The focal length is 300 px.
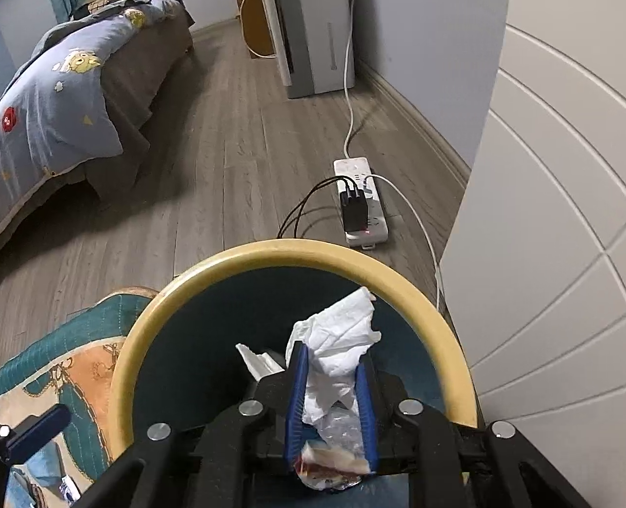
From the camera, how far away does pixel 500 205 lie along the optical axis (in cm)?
24.8

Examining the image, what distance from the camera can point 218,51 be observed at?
1.562 metres

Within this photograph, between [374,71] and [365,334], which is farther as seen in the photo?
[374,71]

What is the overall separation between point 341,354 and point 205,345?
0.199m

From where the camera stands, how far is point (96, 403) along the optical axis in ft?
0.640

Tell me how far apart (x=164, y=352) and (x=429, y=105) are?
68.7cm

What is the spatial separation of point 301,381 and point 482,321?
32.2 cm

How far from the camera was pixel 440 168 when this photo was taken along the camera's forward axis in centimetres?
61.8

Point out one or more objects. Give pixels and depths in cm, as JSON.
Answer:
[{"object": "bin", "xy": [295, 252], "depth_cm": 22.4}, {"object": "power strip", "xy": [375, 211], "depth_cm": 54.2}, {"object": "tissue", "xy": [339, 346], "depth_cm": 10.3}, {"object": "wooden floor", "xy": [217, 175], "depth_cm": 73.0}]

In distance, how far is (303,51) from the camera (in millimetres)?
788

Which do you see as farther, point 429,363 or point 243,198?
point 243,198

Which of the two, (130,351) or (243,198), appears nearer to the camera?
(130,351)

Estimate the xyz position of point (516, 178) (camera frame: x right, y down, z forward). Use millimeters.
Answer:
(176, -70, 213)

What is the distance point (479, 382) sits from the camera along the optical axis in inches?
13.63

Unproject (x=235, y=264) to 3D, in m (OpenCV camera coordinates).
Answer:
(-0.061, 0.008, 0.230)

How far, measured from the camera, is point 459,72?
0.436 meters

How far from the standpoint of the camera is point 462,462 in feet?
0.188

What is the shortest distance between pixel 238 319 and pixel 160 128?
3.445 ft
